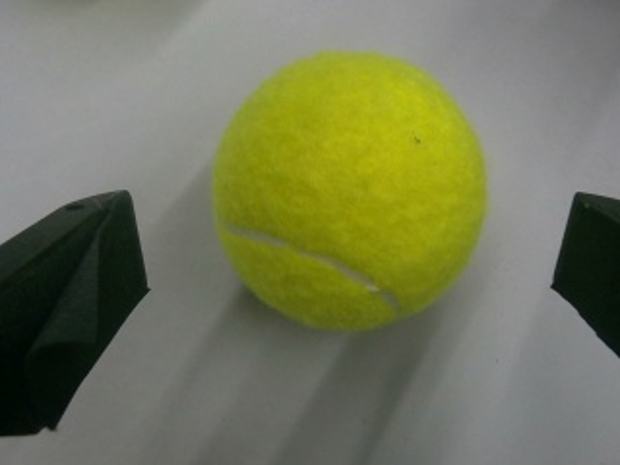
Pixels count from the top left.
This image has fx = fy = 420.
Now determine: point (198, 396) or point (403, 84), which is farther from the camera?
point (198, 396)
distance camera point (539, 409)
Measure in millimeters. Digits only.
125
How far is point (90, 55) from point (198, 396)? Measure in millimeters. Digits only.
120
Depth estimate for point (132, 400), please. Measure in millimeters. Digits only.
116
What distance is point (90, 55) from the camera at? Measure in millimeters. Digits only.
148
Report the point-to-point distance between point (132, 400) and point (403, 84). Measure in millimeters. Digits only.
106
